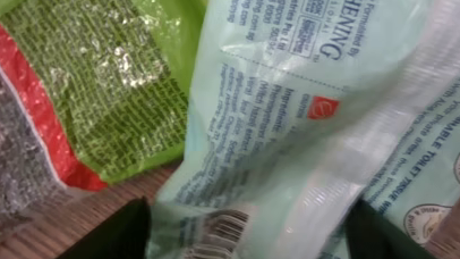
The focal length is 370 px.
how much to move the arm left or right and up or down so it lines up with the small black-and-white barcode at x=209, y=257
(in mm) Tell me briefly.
10 mm left and 9 mm down, then it's aligned.
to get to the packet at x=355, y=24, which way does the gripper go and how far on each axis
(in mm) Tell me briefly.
20 mm right, 53 mm up and 6 mm back, gripper frame.
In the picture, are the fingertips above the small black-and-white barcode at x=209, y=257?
Yes.
